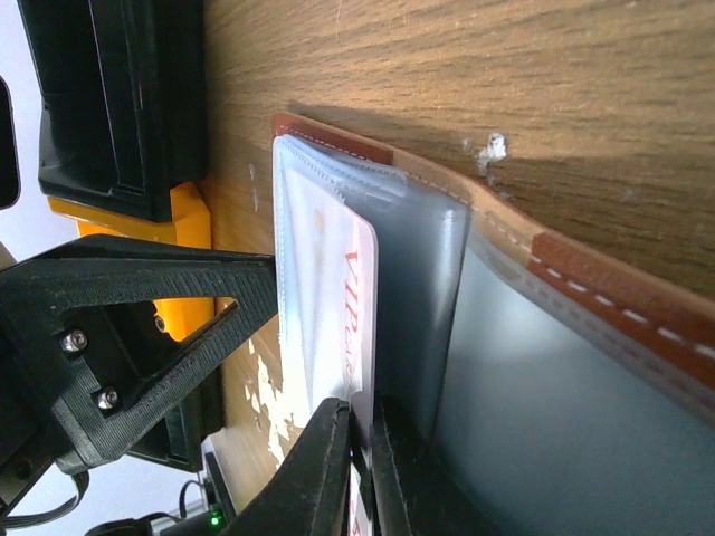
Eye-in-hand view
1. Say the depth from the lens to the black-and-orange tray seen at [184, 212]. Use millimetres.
238 mm
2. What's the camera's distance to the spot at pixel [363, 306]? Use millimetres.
82 mm
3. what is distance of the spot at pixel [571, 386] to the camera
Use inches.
2.2 in
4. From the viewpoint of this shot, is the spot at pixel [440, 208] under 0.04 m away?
No
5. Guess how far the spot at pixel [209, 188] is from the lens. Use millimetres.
247 mm
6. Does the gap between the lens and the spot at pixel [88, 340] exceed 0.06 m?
Yes
